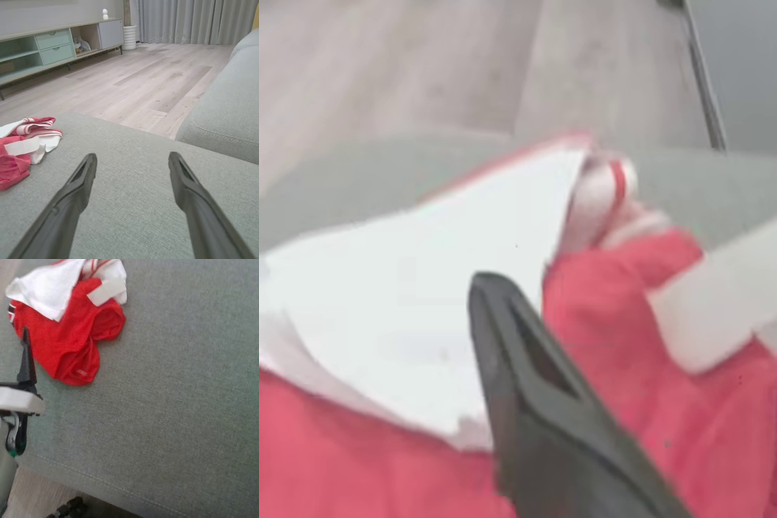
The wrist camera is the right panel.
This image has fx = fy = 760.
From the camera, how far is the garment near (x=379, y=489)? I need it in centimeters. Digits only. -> 18.2
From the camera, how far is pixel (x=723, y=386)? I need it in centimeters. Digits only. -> 22.4
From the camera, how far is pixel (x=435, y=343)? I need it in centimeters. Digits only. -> 20.5
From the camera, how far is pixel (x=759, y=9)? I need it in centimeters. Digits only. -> 92.0
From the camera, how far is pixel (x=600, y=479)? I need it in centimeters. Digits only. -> 7.4
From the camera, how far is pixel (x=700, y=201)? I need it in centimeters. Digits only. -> 35.8
